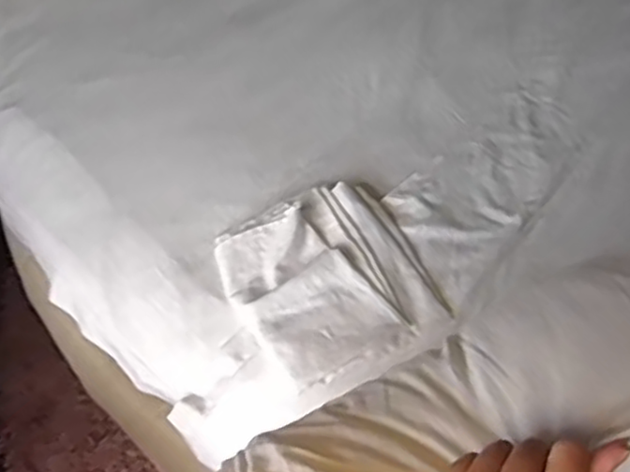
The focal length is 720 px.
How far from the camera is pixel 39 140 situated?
1106 millimetres

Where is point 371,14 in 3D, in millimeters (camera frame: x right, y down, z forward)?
(97, -368, 1213)

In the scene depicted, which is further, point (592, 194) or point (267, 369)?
point (592, 194)

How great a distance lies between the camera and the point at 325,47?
3.866 ft

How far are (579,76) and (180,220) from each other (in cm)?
66.8

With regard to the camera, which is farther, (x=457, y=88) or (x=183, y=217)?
(x=457, y=88)

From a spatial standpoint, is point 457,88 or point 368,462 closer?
point 368,462

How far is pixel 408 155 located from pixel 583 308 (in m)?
0.625

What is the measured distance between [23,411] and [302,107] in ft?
2.655

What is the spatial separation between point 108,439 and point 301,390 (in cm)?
69.1

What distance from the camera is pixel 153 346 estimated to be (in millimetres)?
955

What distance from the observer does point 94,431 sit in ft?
4.608

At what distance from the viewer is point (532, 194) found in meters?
1.007

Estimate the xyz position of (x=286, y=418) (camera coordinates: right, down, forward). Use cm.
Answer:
(-3.3, 21.6, 85.0)

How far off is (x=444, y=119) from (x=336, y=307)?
0.380 meters

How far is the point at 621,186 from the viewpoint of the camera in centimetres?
99.9

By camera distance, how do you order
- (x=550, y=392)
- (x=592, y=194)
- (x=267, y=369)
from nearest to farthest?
(x=550, y=392) → (x=267, y=369) → (x=592, y=194)

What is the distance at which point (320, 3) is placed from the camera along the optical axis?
1.219 m

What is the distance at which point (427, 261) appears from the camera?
37.35 inches

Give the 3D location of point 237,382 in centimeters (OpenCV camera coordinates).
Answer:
(-9.4, 18.2, 89.5)

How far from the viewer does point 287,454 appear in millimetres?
445

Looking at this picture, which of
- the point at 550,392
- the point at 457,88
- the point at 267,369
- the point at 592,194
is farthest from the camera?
the point at 457,88

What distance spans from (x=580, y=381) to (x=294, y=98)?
78.8cm
